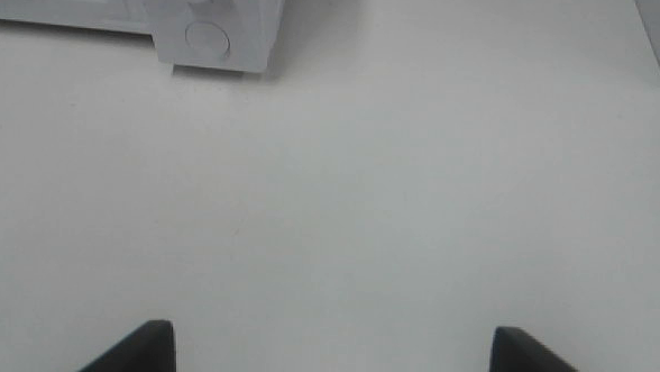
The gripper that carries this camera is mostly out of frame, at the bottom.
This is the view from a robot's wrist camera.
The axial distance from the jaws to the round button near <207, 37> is 32.8 centimetres.
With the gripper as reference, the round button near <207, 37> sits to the left.
